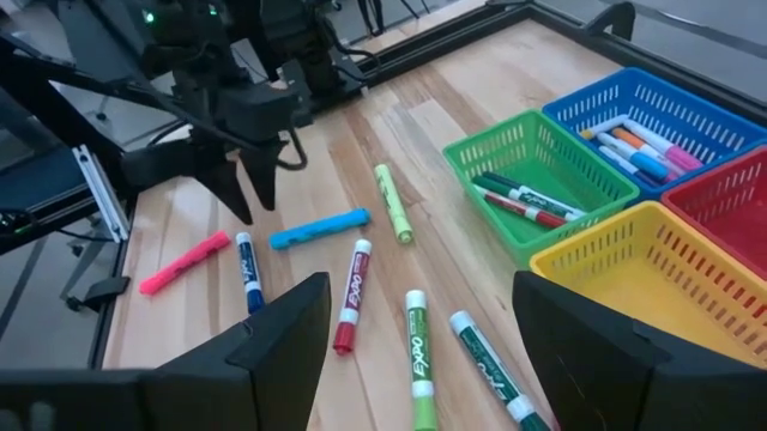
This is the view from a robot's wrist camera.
Which horizontal direction does the thin green-capped marker at column 424, row 411 take toward the red basket at column 717, row 201 in this image, right or left? -> Right.
With respect to the red basket at column 717, row 201, what is the relative position of the red-capped marker at column 361, row 256 along the camera's left/right, up/down and forward/back axes? -> Left 300 mm, down 53 mm, forward 81 mm.
In terms of horizontal position, does the blue marker at column 337, row 223 sit left of the gripper? Write 1 for yes and 0 for no. -> 1
To decrease the distance from the thin green-capped marker at column 424, row 411, which vertical direction in the image should the gripper take? -> Down.
Would you say the thin green-capped marker at column 424, row 411 is closer to the viewer than the blue marker at column 337, row 223, or farther from the viewer? -> Closer.
